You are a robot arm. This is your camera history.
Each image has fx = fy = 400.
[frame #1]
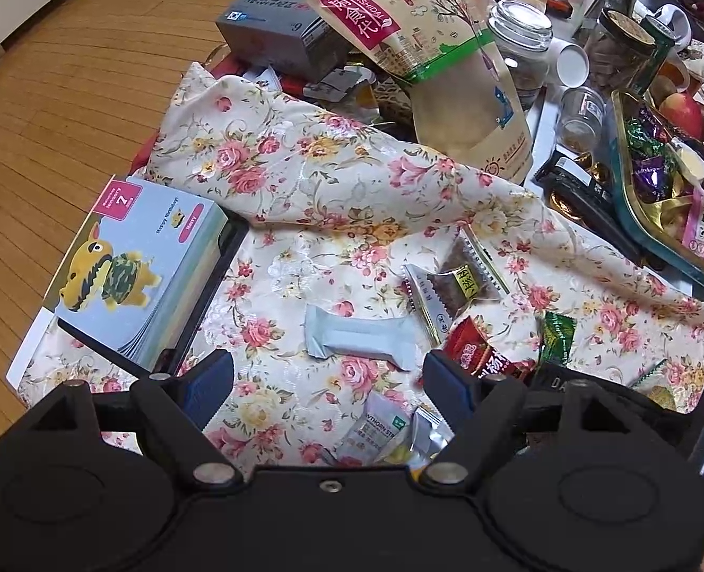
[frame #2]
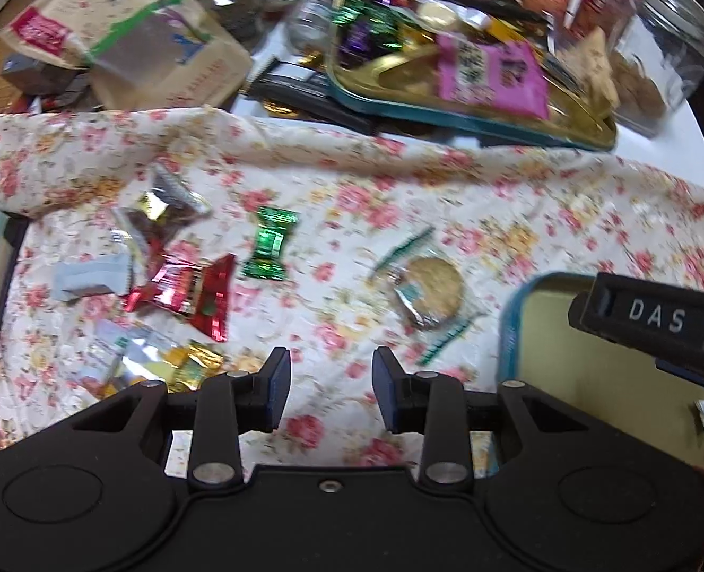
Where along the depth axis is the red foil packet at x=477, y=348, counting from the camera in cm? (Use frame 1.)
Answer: I'd say 26.2cm.
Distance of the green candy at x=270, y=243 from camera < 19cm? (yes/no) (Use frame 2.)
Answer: no
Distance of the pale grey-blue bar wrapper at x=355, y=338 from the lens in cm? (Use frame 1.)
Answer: Depth: 26.8cm.
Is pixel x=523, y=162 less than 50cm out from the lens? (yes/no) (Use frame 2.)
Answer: yes
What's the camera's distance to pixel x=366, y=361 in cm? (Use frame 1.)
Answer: I'd estimate 28.2cm.
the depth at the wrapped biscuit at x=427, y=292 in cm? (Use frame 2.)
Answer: Maybe 27.3cm.
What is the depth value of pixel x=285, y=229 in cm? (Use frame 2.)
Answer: Somewhere near 29.4cm.
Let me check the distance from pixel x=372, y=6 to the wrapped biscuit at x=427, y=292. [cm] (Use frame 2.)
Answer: 27.5cm
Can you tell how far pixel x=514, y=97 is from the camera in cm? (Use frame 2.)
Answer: It's roughly 30.0cm from the lens.
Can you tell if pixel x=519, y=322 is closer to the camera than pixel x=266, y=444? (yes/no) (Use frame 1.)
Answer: no
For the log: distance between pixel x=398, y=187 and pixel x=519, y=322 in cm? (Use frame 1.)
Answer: roughly 14.6cm
